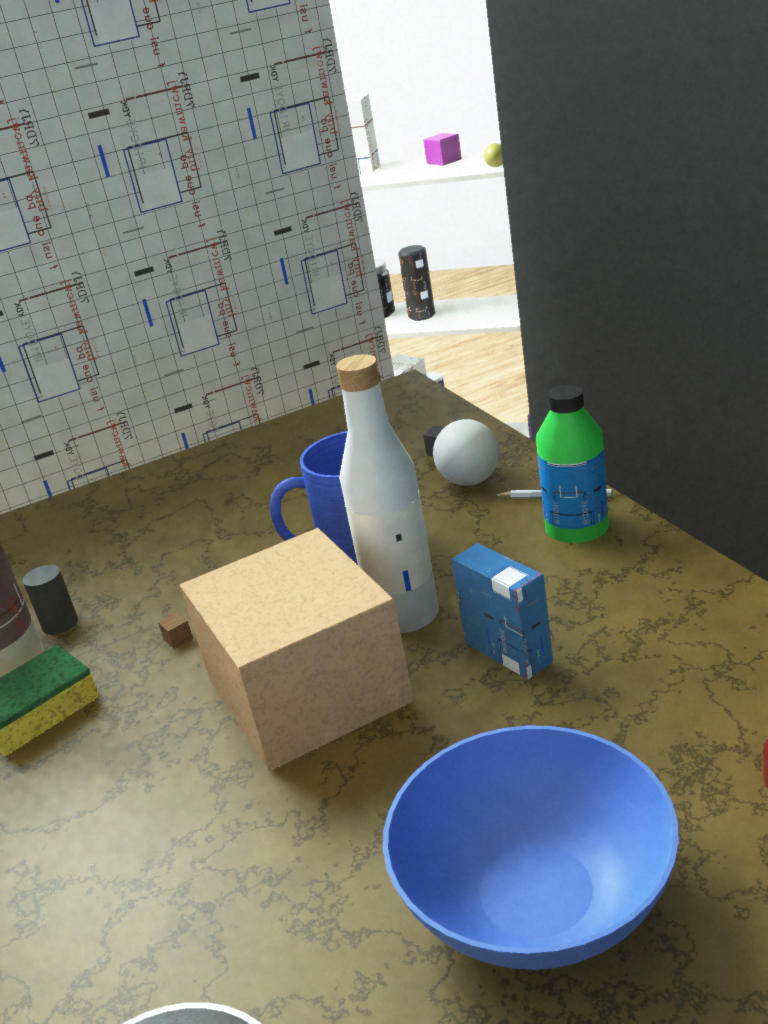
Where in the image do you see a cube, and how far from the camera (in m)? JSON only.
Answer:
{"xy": [175, 630], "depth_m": 0.905}

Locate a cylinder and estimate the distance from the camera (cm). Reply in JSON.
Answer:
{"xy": [50, 599], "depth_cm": 94.4}

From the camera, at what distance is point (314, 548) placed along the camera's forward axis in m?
0.83

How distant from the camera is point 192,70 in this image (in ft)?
3.91

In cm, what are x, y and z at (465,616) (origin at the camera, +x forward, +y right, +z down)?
(83.0, 6.4, 8.2)

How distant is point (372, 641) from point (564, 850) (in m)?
0.20

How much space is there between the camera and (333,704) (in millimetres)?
762

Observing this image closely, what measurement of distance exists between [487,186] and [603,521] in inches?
125.07

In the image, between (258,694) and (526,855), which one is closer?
(526,855)

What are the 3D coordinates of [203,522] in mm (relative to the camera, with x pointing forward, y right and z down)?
(1098, -188, 11)

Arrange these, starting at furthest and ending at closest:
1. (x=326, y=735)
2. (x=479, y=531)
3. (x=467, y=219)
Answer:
(x=467, y=219) → (x=479, y=531) → (x=326, y=735)

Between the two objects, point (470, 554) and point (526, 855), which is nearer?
point (526, 855)

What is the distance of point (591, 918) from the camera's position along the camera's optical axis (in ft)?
1.98

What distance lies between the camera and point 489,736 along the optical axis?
0.67 meters

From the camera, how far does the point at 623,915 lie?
0.59 m

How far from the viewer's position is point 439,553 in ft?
3.19

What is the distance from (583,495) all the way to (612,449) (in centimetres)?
41.5

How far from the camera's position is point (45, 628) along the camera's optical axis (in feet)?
3.15

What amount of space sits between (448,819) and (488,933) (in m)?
0.08
